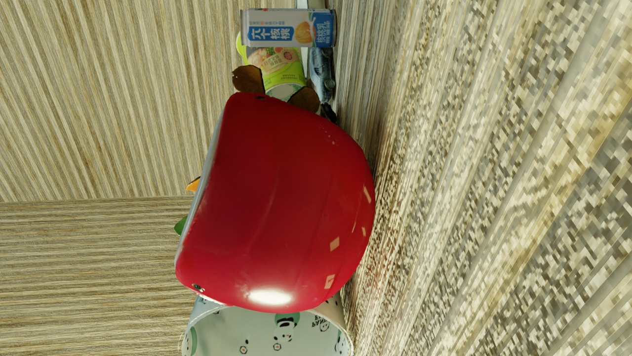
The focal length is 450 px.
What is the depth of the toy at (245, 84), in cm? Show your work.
Edges: (174, 229), (317, 99)
Actual size ≈ 24.4 cm
Apparent size = sqrt((317 - 174)^2 + (229 - 99)^2) = 193 px
Depth = focal length * actual size / apparent size = 450 * 24.4 / 193 = 56.9 cm
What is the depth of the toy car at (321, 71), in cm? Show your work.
Edges: (319, 47), (324, 102)
Actual size ≈ 8.3 cm
Apparent size = sqrt((324 - 319)^2 + (102 - 47)^2) = 55 px
Depth = focal length * actual size / apparent size = 450 * 8.3 / 55 = 67.9 cm
